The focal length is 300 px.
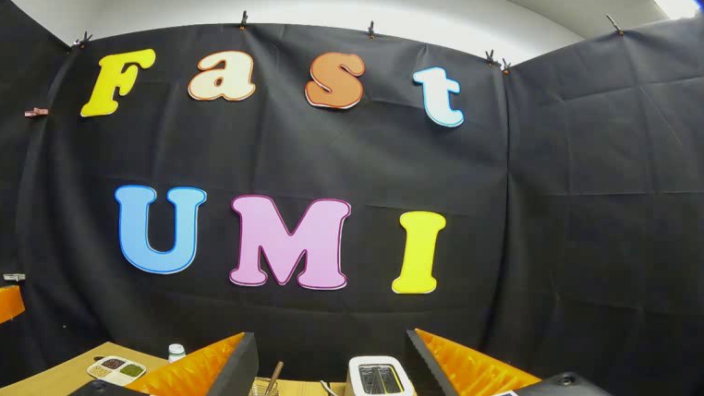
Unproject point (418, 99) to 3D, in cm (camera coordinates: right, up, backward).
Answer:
(25.9, 42.4, -105.8)

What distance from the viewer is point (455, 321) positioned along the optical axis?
975 millimetres

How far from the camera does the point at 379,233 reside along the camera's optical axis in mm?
965

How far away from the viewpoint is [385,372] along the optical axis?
0.581 m

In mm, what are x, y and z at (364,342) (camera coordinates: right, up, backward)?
(51, -558, -912)

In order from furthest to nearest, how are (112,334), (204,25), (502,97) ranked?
(502,97) > (204,25) > (112,334)

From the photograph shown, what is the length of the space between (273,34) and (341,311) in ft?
3.948

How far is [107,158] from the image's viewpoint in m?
0.760

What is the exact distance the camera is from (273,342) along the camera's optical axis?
86.3 centimetres

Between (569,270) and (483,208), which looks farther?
(483,208)

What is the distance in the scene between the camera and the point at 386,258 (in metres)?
0.960

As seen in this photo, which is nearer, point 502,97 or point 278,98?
point 278,98

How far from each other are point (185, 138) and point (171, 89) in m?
0.229

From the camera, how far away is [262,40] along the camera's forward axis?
99.3cm

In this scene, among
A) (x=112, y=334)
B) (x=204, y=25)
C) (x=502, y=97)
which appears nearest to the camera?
(x=112, y=334)

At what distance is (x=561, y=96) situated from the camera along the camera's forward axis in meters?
0.828

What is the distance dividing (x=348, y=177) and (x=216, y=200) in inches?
17.38

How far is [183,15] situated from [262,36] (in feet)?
1.536

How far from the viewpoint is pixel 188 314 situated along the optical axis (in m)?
0.821

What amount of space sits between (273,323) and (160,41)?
1289 millimetres

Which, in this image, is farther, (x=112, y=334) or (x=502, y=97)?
(x=502, y=97)

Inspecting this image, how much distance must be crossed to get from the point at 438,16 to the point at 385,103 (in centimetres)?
81.2

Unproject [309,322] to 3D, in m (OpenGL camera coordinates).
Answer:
(-0.132, -0.464, -0.893)
